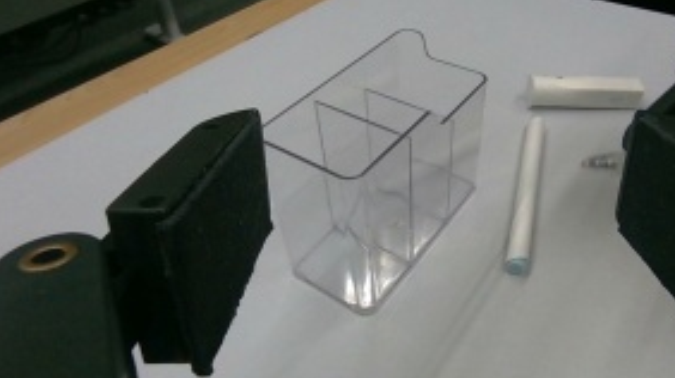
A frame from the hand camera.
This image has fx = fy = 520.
**width of the organizer? Tell me briefly.**
Just about 14.8 centimetres.

**If you measured from the camera, would the organizer or the slim white stick be closer? Answer in a sentence.**
The organizer is in front.

